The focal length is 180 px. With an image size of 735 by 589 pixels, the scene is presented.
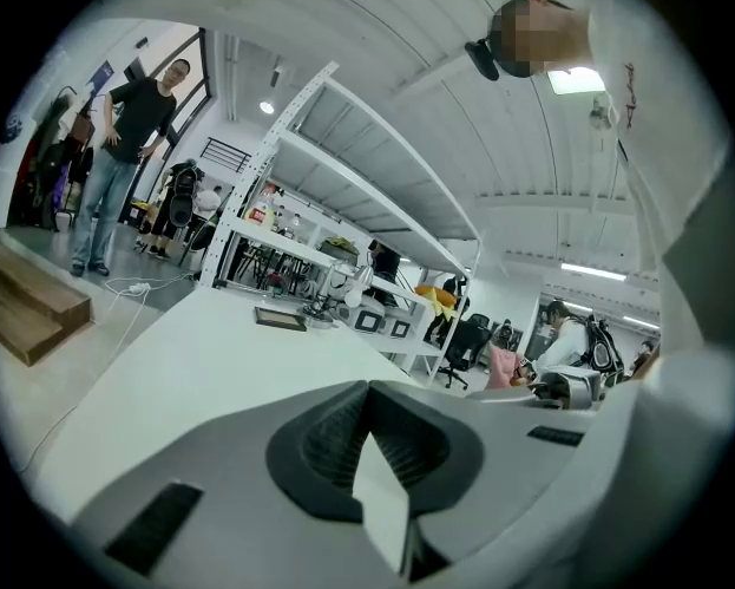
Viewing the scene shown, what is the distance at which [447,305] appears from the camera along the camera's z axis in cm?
146.7

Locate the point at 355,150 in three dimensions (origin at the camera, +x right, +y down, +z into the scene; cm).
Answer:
(-8.2, -100.1, 103.0)

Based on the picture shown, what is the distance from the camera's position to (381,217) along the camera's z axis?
1.121m

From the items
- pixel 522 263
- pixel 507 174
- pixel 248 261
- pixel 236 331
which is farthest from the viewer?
pixel 522 263

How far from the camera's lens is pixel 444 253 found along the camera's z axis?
126.0cm

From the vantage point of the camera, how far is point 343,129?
2.789ft

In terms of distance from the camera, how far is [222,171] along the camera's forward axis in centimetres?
388.1

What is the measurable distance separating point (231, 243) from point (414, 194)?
1.404m

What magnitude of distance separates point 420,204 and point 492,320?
14.045ft

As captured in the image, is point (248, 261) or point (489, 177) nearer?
point (489, 177)

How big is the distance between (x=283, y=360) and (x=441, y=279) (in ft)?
6.779

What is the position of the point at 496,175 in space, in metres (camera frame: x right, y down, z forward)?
(1.629, -1.501, 1.697)

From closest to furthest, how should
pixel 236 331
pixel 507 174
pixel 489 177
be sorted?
1. pixel 236 331
2. pixel 507 174
3. pixel 489 177

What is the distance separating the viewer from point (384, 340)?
1263mm

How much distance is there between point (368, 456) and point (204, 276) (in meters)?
0.720

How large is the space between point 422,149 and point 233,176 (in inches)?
227.55

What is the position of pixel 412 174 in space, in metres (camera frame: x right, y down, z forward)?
(0.317, -0.849, 1.089)

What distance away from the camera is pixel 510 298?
157.55 inches

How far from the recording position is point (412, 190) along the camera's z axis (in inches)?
50.79

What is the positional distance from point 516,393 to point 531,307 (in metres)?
5.353

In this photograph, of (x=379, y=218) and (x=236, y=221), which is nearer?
(x=236, y=221)

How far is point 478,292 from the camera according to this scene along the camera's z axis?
457.4 cm

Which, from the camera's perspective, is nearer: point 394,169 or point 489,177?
point 394,169
